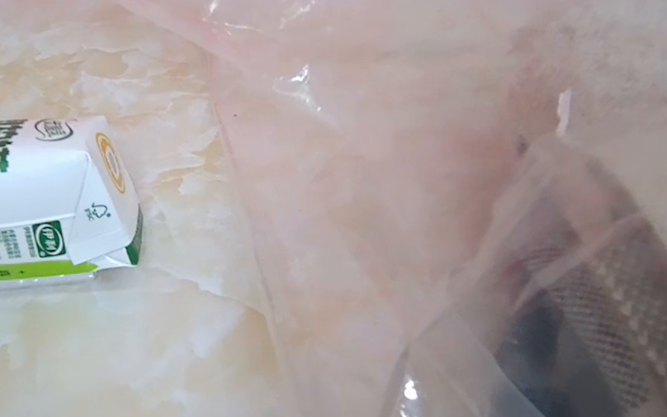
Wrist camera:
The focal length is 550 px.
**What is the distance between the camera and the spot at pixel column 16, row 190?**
16.5 cm

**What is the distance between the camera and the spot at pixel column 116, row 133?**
25.8 cm

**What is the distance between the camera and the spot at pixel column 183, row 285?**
20.3 cm

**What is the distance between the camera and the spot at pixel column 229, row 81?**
29.5 cm

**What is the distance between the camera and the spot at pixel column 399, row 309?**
20.6 cm

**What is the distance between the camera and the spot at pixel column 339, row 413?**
17.7 cm

